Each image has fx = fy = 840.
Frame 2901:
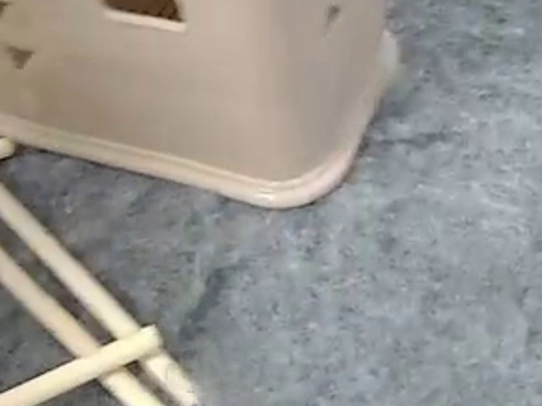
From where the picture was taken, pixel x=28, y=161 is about 252 millimetres away.
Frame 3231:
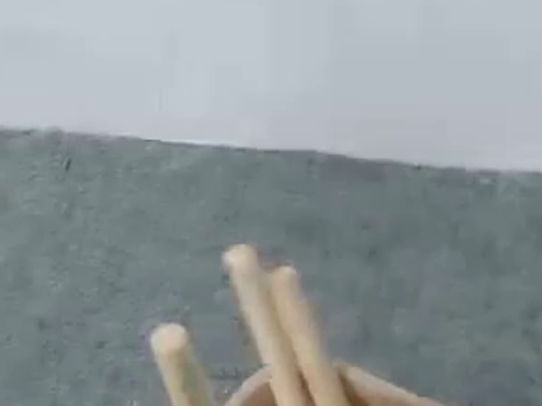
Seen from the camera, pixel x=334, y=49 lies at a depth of 406 millimetres.
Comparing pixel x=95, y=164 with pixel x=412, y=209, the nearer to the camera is pixel x=412, y=209.
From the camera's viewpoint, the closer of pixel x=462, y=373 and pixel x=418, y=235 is pixel x=462, y=373.
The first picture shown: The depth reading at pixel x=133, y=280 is 218 millimetres.
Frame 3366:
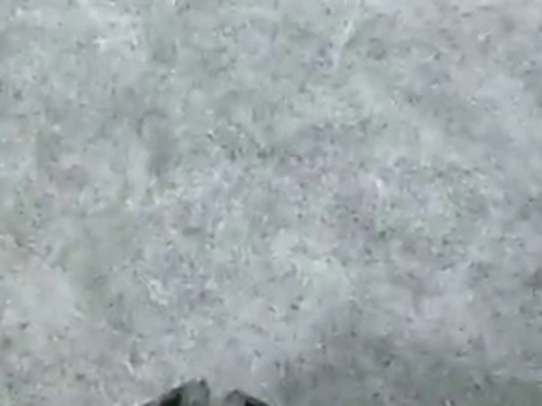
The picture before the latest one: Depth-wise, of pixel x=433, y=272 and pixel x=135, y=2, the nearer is pixel x=433, y=272.
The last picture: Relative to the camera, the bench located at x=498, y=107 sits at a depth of 179 millimetres.
